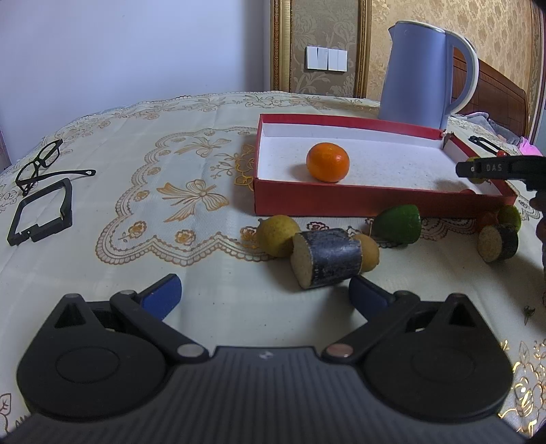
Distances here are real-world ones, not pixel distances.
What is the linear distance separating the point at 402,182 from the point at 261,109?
321 mm

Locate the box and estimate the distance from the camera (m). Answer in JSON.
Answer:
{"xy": [341, 202], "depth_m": 0.196}

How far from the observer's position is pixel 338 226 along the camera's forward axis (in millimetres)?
200

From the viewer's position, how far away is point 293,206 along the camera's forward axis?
20.2cm

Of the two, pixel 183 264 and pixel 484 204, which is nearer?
pixel 183 264

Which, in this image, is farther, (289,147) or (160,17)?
(160,17)

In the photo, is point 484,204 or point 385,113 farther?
point 385,113

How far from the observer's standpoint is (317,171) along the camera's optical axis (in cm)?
24.0

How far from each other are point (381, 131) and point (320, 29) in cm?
67.6

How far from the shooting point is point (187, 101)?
554 mm

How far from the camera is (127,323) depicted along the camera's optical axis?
7.4cm

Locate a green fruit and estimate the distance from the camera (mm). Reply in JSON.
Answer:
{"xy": [399, 224], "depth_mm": 172}

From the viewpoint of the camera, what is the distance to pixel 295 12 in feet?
2.202

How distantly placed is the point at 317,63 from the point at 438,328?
95.8 centimetres

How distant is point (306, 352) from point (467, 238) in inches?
8.74

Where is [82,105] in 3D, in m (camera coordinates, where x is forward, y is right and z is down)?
(0.730, -0.722, -0.436)

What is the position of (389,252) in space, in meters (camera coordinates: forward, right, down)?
(0.178, 0.094, 0.027)

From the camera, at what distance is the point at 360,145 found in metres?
0.328

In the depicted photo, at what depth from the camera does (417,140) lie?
0.341 meters
